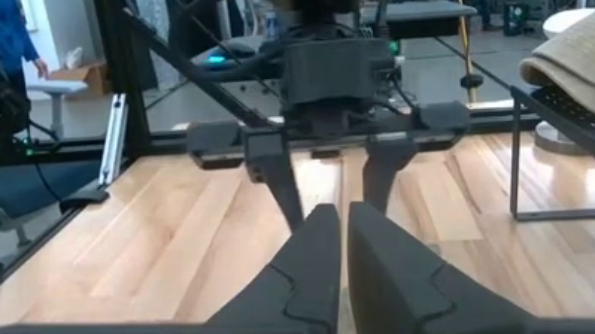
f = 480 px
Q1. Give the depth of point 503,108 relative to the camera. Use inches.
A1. Its depth is about 30.7 inches.

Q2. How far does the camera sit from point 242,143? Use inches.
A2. Around 11.8 inches.

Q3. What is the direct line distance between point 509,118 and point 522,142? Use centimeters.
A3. Approximately 6.4 centimeters.

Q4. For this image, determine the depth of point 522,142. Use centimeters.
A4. Maybe 69.2 centimeters.

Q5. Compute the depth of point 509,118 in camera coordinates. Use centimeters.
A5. It's 74.2 centimeters away.

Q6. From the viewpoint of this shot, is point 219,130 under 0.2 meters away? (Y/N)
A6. N

